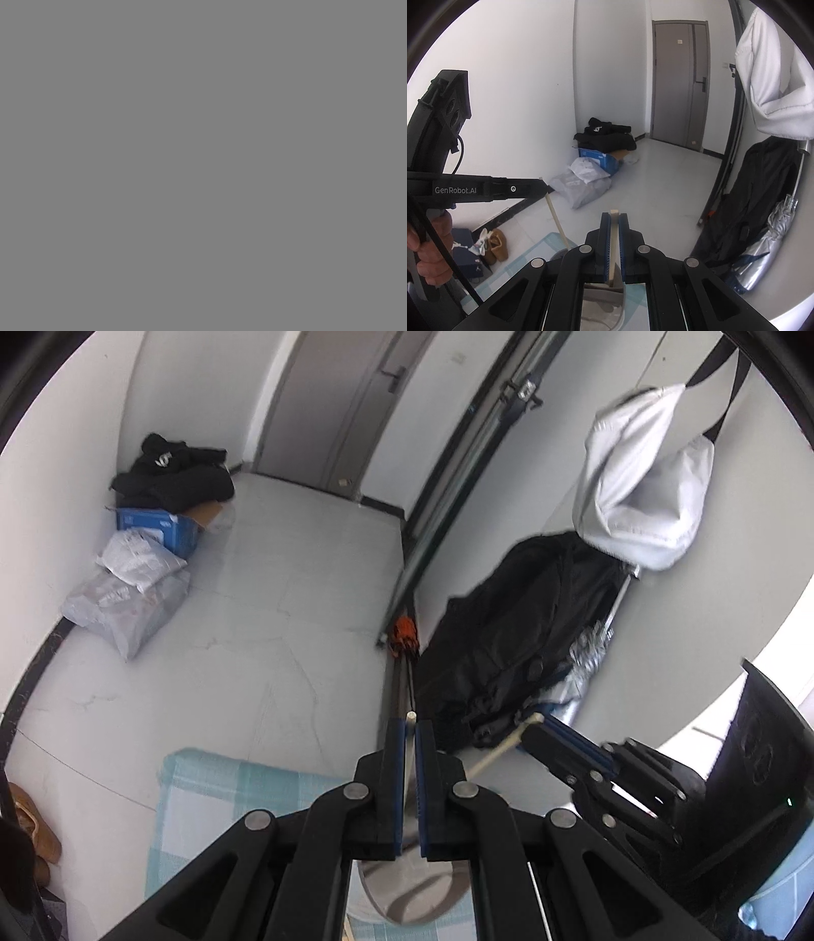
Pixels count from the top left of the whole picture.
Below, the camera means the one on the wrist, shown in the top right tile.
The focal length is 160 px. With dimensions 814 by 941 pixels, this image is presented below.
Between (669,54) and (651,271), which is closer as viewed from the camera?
(651,271)

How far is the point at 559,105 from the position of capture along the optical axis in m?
1.048

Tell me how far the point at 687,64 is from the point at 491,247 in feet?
9.114

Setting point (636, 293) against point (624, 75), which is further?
point (624, 75)

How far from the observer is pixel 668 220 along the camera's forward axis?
3.234 ft

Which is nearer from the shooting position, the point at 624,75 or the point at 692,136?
the point at 624,75

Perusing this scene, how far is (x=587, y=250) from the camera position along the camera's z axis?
0.076 metres

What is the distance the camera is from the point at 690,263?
2.44 inches

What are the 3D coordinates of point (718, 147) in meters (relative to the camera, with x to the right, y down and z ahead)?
(1.482, -0.422, 1.869)

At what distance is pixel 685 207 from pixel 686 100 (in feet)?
5.209

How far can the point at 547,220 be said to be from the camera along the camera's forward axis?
38.46 inches

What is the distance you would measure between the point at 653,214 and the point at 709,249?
0.746 meters

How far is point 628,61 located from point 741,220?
6.497 ft

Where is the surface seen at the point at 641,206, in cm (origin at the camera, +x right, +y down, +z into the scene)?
(19.1, 21.5, 111.6)

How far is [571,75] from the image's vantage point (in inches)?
39.95

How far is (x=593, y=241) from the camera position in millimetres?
86

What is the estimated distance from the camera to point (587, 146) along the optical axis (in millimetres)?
1217
